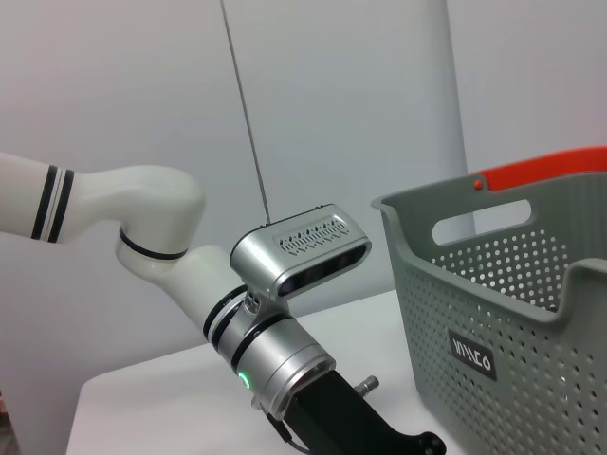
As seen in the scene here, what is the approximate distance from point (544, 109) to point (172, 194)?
0.61 meters

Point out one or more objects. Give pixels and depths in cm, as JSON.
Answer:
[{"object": "bin", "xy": [512, 303], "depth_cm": 33.5}]

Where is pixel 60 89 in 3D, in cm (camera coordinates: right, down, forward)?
(-31.6, -17.9, 73.7)

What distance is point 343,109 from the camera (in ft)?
2.72

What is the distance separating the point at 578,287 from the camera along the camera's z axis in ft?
0.92

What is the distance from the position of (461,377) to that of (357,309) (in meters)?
0.40

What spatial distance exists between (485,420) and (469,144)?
540mm

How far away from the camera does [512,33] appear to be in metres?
0.80

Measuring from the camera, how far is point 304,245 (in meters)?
0.42

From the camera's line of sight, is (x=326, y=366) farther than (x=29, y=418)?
No

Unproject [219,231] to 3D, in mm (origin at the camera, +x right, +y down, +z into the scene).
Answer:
(-128, 3, 819)

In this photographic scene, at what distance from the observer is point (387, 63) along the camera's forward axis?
2.726ft

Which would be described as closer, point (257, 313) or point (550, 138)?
point (257, 313)

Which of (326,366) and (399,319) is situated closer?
(326,366)

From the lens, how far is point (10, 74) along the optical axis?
0.72 metres

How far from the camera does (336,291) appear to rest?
87.6 cm

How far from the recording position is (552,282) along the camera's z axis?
61.1cm

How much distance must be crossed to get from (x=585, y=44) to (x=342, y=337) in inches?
20.04
